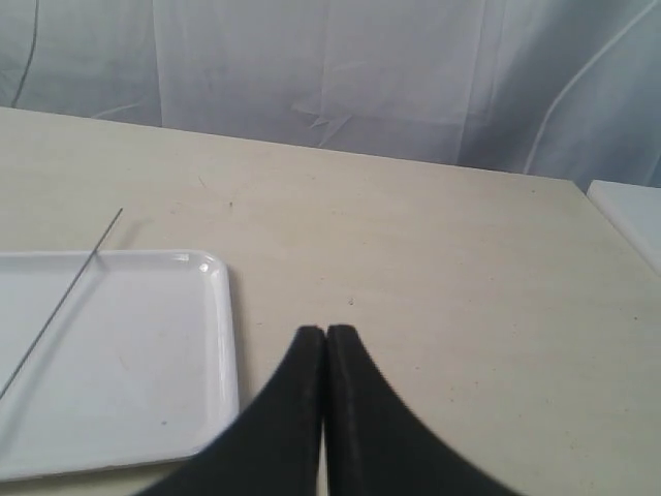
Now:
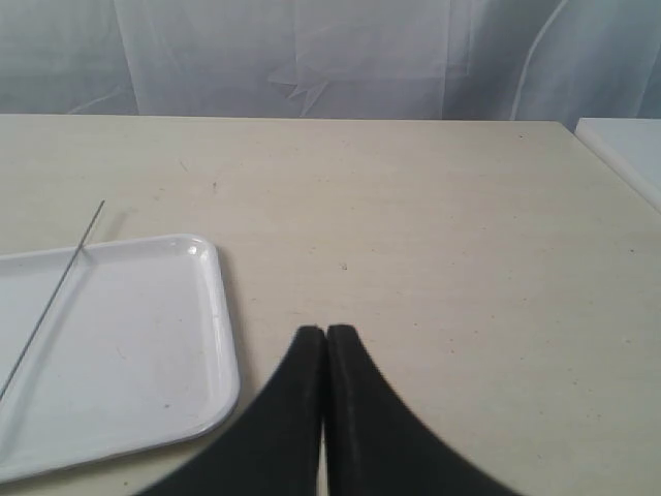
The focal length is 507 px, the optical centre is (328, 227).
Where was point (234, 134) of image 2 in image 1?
[255, 157]
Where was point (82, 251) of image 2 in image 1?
[95, 256]
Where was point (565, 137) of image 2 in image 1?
[577, 197]
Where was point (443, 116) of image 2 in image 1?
[458, 161]
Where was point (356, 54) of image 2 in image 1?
[381, 92]
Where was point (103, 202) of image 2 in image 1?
[121, 209]
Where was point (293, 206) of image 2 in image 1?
[306, 234]
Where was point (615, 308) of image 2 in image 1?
[615, 374]
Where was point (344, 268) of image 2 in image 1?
[351, 302]
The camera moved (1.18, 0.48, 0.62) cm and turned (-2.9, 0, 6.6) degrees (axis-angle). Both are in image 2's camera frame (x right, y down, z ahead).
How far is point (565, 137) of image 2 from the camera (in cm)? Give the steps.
In image 1: (577, 197)
Lens distortion: small
With the camera's turn undone = (577, 197) rotated by (2.9, 0, -6.6) degrees = (572, 143)
Shift in x = 572 - 565 = 7 px, too small to triangulate
Depth by eye ≈ 63.9 cm
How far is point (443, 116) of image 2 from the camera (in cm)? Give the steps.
In image 1: (458, 161)
Lens distortion: small
With the camera's turn undone = (458, 161) rotated by (2.9, 0, -6.6) degrees = (449, 120)
Shift in x = 449 - 443 = 6 px, too small to triangulate
Depth by eye ≈ 79.0 cm
